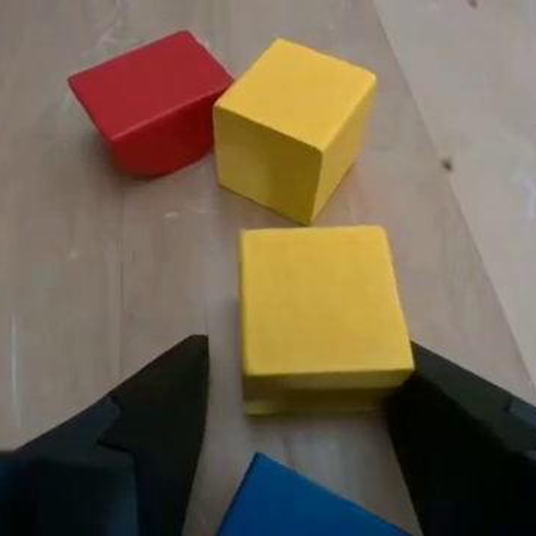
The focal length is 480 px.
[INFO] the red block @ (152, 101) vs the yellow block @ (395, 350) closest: the yellow block
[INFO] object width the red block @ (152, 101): 4cm
